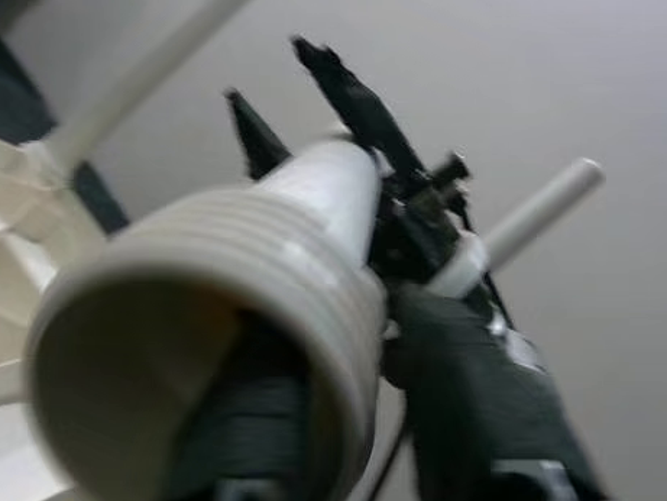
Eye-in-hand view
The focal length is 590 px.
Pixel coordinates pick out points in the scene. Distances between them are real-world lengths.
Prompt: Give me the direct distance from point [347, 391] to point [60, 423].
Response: It comes to 4.4cm.

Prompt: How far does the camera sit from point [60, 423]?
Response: Point [60, 423] sits about 8.5cm away.

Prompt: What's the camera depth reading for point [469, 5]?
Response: Looks like 76.8cm.

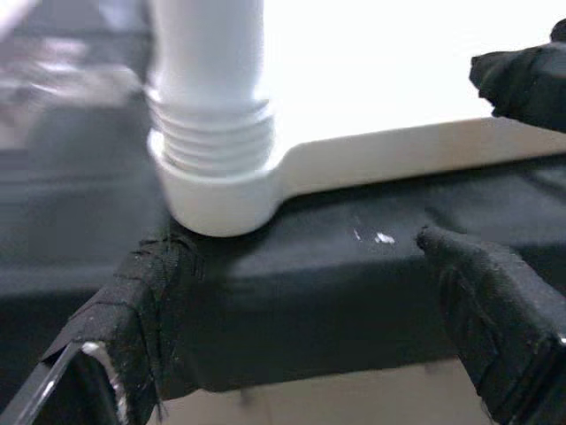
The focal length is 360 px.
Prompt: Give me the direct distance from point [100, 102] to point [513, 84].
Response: It comes to 21.9cm.

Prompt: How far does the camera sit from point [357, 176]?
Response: Point [357, 176] sits about 18.2cm away.

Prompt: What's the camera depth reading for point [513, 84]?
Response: Looks like 12.7cm.

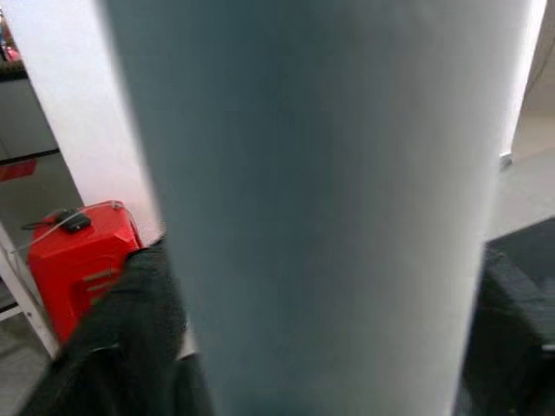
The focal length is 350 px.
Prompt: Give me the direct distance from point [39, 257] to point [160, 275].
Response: It comes to 100.5cm.

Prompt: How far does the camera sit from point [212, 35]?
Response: Point [212, 35] sits about 4.9cm away.

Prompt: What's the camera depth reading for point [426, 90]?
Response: Looks like 5.1cm.

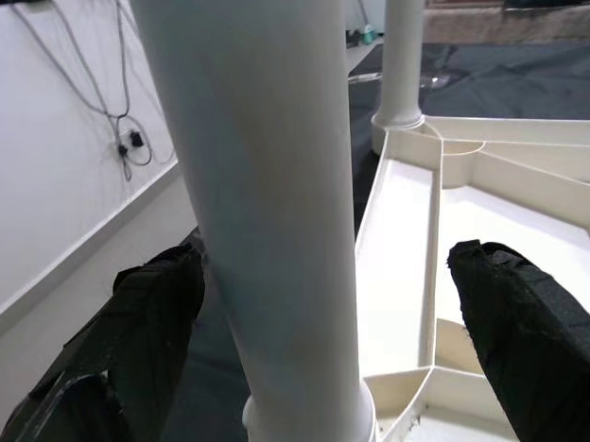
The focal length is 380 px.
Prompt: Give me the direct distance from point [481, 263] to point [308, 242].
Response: It comes to 3.9cm.

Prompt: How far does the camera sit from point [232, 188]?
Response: Point [232, 188] sits about 7.4cm away.

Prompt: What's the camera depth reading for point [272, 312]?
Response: Looks like 8.6cm.

